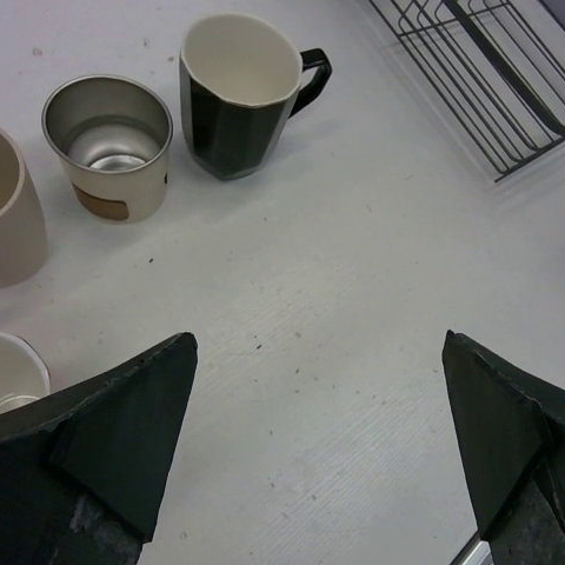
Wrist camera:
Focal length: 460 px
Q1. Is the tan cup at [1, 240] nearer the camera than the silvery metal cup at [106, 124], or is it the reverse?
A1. The tan cup

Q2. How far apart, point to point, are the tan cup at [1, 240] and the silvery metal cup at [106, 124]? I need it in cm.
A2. 12.6 centimeters

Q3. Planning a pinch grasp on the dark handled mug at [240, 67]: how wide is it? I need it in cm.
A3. 7.8 centimeters

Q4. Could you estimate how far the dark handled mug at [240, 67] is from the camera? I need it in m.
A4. 0.327 meters

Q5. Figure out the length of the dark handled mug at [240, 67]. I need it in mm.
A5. 117 millimeters

